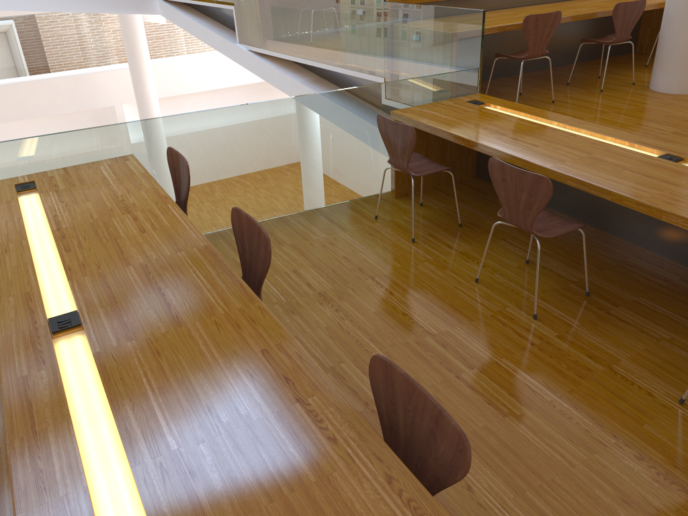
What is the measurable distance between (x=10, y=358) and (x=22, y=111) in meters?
12.7

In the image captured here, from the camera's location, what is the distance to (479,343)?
266 cm

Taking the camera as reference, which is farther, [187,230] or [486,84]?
[486,84]

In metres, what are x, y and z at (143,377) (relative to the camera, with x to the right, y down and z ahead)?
(-0.54, 0.32, 1.61)

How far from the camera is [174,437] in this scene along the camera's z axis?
4.61 feet

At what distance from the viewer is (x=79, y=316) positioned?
6.27 feet

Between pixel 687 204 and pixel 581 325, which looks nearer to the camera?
pixel 687 204

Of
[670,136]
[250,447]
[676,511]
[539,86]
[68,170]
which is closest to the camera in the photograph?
[250,447]

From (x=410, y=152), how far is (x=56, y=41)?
11.8 metres

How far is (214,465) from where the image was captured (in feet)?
4.35

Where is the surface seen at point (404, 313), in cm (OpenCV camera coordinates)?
(30, 27, 290)

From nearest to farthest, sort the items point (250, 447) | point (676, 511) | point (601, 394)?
point (250, 447)
point (676, 511)
point (601, 394)

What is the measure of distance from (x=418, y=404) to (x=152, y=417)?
0.65 m

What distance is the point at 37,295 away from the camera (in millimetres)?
2016

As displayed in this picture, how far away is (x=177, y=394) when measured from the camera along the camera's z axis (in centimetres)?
154

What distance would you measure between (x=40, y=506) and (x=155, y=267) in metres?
1.02

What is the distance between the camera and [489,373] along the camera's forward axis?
2.47m

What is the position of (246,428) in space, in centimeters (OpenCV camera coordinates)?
(-23, 41, 142)

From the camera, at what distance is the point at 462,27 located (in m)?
4.18

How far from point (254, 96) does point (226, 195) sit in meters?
12.3

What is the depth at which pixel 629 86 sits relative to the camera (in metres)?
5.14

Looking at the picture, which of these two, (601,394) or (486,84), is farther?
(486,84)

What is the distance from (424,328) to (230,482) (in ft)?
5.35
